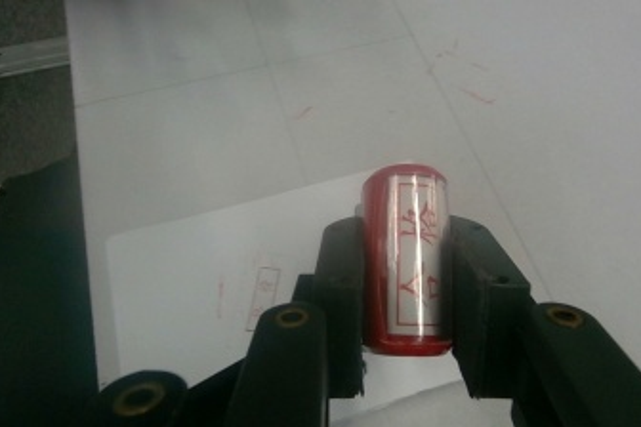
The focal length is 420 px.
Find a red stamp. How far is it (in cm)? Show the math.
Location: (407, 258)
Endpoints: (405, 164), (408, 355)
Size in pixels = √((408 − 405)² + (355 − 164)²) = 191 px
Physical size ≈ 4.4 cm
Depth = focal length × physical size ÷ size in pixels = 420 × 4.4 ÷ 191 = 9.7 cm
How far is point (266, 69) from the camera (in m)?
0.242
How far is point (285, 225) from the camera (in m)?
0.197
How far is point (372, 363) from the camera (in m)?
0.170
